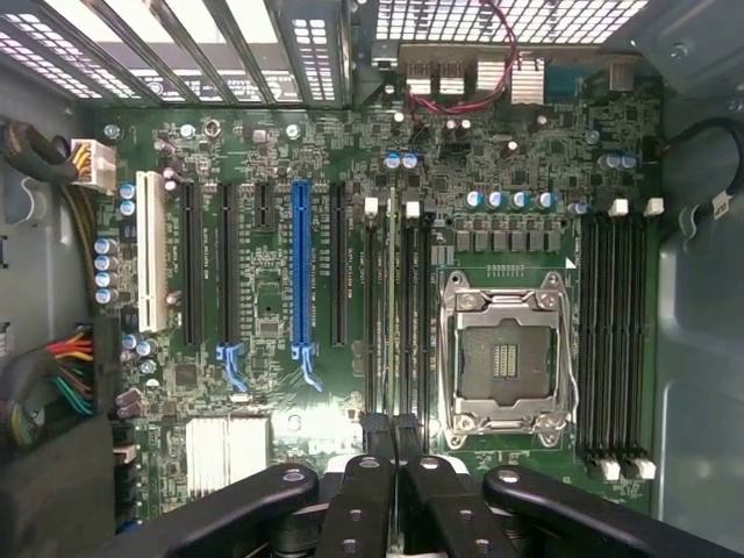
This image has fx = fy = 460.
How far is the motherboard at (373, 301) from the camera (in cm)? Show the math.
Real size ≈ 32.0 cm
Edge pixels: (100, 305), (655, 297)
Size in pixels = √((655 − 100)² + (305 − 297)²) = 555 px
Depth = focal length × real size / size in pixels = 460 × 32.0 / 555 = 26.5 cm
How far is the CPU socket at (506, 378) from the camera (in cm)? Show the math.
Real size ≈ 8.4 cm
Edge pixels: (505, 288), (508, 432)
Size in pixels = √((508 − 505)² + (432 − 288)²) = 144 px
Depth = focal length × real size / size in pixels = 460 × 8.4 / 144 = 26.8 cm
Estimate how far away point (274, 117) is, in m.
0.256
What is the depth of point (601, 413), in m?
0.266
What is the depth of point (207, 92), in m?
0.236
